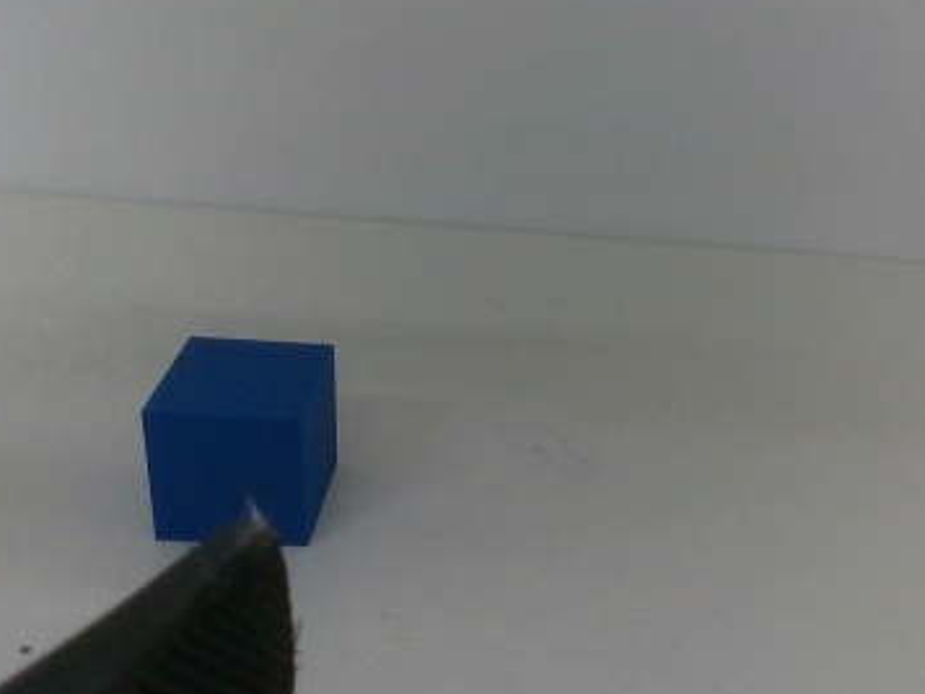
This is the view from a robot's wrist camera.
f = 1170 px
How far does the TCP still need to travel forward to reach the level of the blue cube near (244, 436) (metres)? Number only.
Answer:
0.230
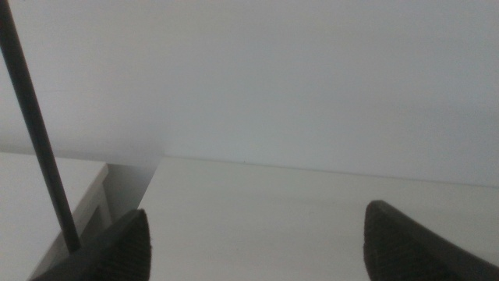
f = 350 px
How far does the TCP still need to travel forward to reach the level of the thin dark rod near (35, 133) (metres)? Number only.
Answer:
0.270
